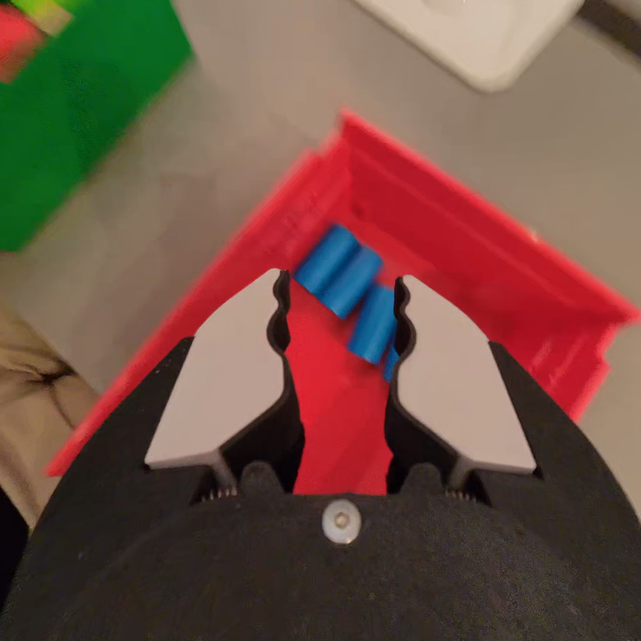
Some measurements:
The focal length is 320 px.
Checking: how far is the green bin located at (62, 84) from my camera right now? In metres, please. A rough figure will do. About 0.25 m
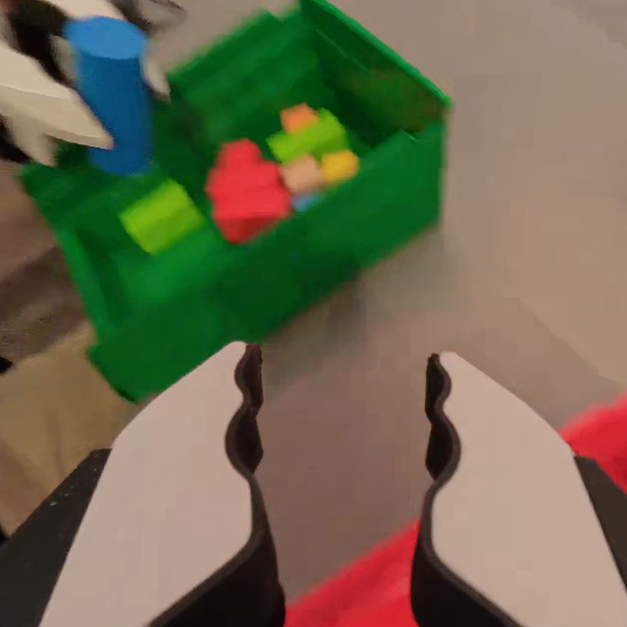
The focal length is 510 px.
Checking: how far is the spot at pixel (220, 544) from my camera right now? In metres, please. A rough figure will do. About 0.07 m
